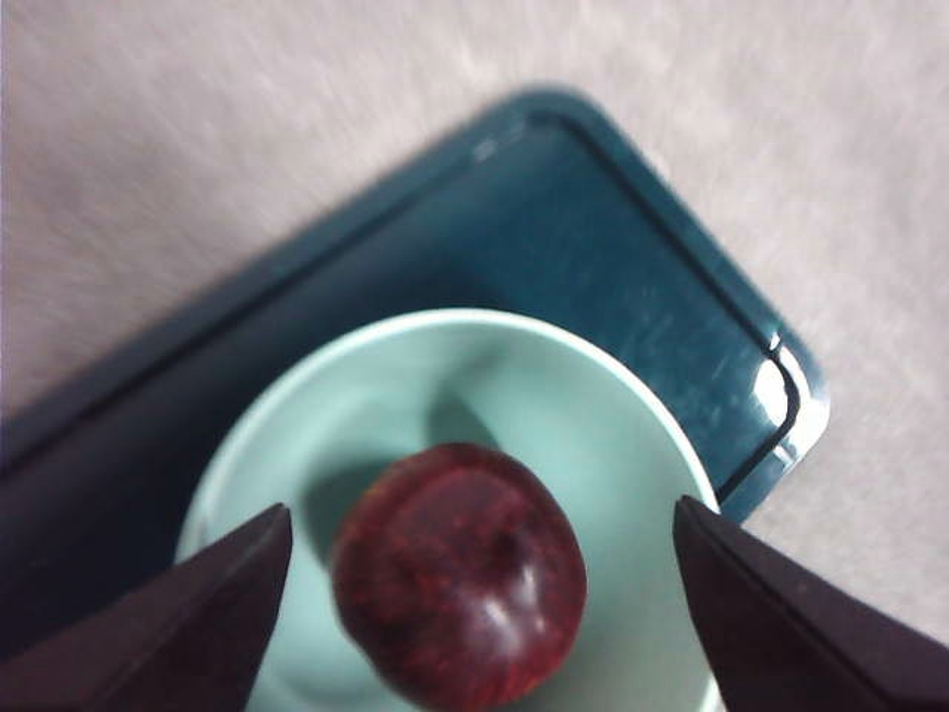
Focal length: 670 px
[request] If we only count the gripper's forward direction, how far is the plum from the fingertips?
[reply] 1.6 centimetres
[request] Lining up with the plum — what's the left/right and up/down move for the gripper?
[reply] left 0.7 centimetres and down 2.6 centimetres
